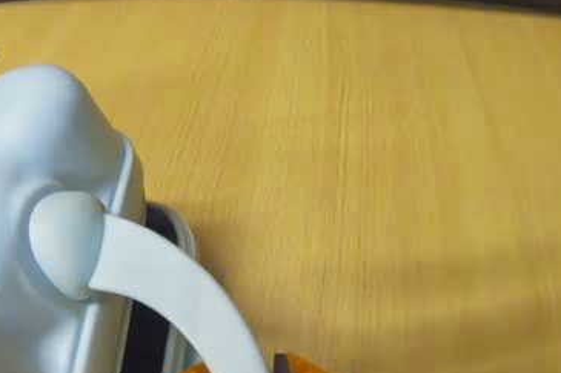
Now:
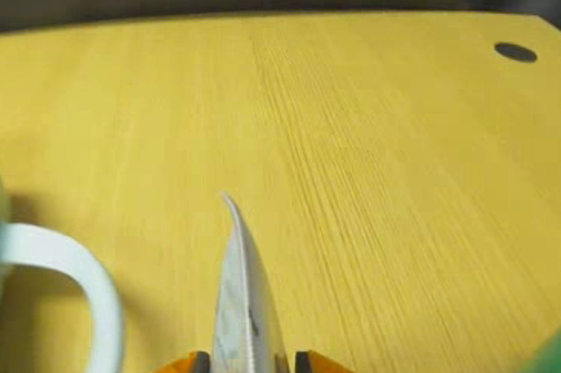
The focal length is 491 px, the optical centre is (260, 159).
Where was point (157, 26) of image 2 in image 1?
[358, 6]
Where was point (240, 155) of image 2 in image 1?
[464, 208]
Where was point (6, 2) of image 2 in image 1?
out of view
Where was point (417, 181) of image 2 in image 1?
out of view
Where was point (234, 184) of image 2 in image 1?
[459, 246]
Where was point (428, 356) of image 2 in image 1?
out of view
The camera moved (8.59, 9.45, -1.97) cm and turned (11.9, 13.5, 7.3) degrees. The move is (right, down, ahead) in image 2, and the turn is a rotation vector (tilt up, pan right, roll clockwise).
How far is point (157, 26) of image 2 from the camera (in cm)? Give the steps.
In image 1: (358, 6)
Lens distortion: too large to triangulate
Depth by eye ≈ 54.4 cm
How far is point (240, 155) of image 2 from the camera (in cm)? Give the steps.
In image 1: (464, 208)
Lens distortion: too large to triangulate
Depth by eye ≈ 34.5 cm
